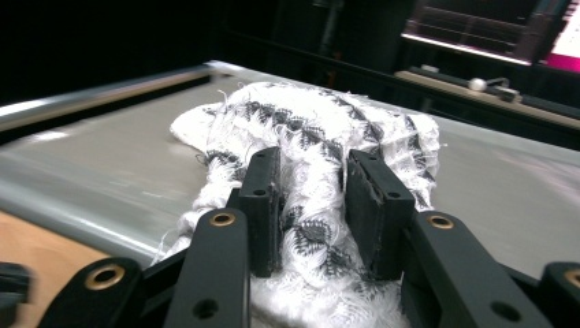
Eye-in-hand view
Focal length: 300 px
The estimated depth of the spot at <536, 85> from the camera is 1.3 m.
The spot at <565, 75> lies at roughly 1.3 m from the camera.
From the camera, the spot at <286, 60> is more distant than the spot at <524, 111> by 0.5 m.
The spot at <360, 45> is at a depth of 1.8 m.
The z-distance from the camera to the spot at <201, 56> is 1.5 m.
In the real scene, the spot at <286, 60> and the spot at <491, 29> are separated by 1.0 m, point to point.
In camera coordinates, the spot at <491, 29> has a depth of 1.3 m.
